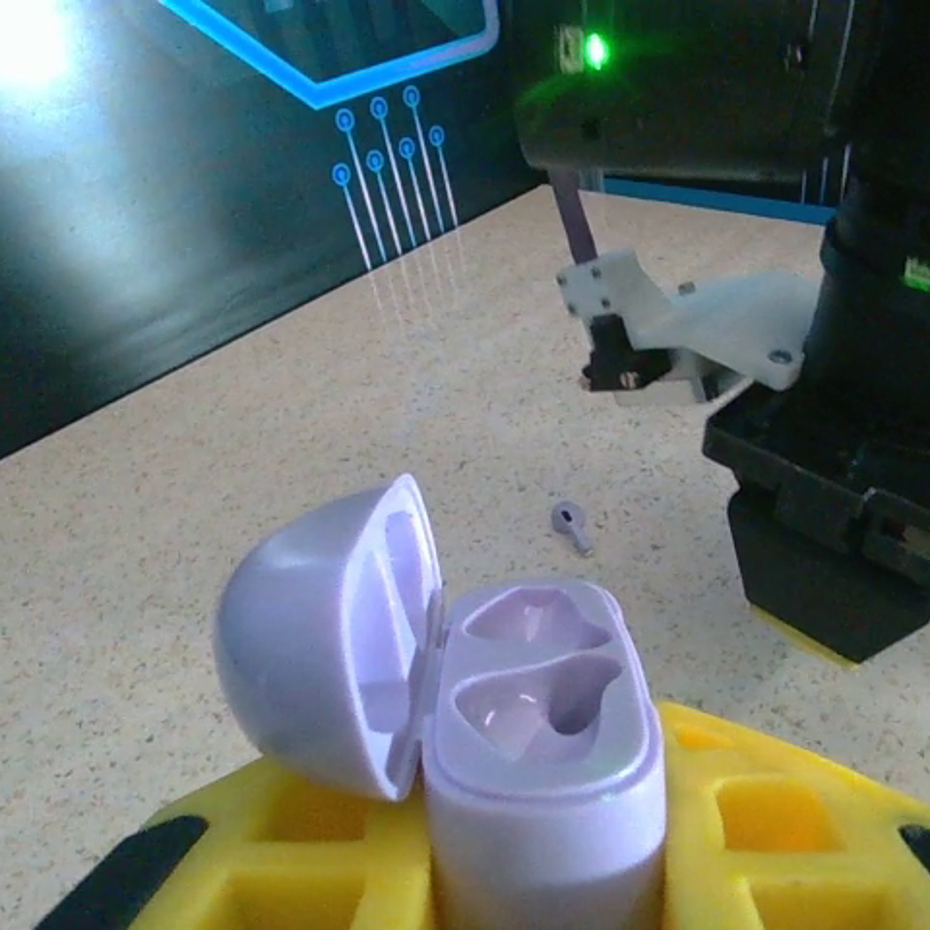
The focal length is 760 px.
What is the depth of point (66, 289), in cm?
51.1
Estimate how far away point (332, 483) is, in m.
0.435
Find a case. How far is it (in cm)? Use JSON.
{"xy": [508, 692], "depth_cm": 7.2}
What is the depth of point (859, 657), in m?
0.211
